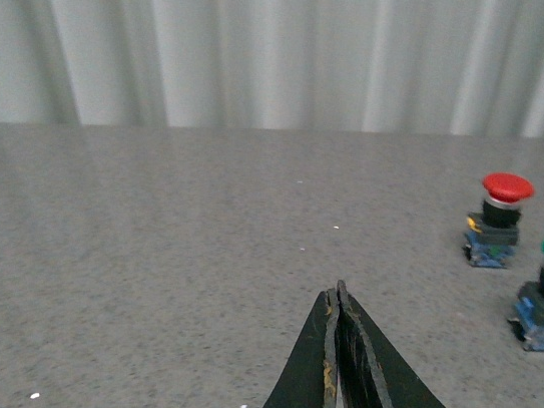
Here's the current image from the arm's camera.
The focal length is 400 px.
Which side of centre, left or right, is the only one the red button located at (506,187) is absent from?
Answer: Left.
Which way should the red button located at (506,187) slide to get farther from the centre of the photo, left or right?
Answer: Right.
